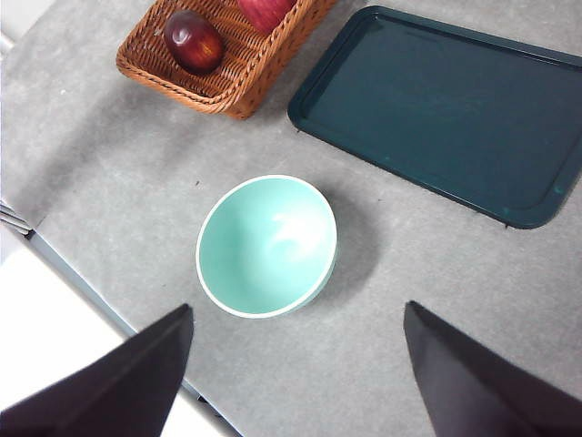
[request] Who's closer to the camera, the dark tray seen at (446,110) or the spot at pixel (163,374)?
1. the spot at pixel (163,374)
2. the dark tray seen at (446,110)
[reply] 1. the spot at pixel (163,374)
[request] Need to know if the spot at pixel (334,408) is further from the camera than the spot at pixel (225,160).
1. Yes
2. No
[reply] 2. No
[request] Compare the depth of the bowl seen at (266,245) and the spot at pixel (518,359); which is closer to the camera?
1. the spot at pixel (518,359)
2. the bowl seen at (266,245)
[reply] 1. the spot at pixel (518,359)
